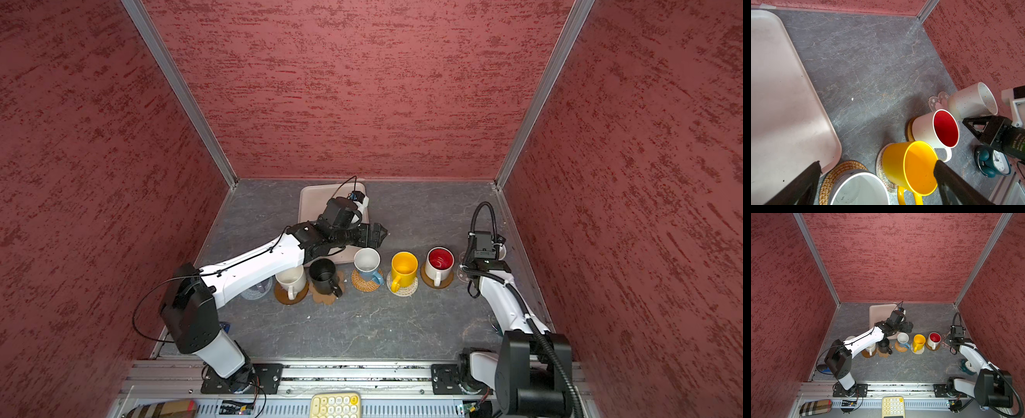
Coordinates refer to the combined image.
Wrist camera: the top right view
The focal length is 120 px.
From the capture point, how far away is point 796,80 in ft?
0.808

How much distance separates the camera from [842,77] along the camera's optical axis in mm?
305

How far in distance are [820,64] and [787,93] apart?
0.329 ft

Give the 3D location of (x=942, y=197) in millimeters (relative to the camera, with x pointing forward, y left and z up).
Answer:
(89, -40, -65)

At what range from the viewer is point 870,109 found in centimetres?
31.4

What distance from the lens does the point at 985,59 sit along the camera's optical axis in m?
0.493

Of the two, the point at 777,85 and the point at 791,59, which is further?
the point at 791,59

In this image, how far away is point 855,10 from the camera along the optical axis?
0.423 metres

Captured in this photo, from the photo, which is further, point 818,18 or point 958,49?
point 958,49

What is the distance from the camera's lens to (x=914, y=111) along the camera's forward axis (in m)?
0.382

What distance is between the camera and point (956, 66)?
0.578 meters

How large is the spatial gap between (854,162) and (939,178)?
0.206m

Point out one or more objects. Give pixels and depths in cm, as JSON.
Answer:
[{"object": "speckled mug", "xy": [970, 102], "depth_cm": 33.1}, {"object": "pink flower coaster", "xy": [935, 102], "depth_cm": 43.8}]

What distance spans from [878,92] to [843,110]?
0.370ft

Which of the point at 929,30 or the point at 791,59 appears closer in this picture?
the point at 791,59

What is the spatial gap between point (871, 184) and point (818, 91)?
0.220 m

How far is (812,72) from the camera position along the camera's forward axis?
10.63 inches

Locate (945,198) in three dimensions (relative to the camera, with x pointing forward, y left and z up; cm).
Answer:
(8.7, -4.0, -6.4)
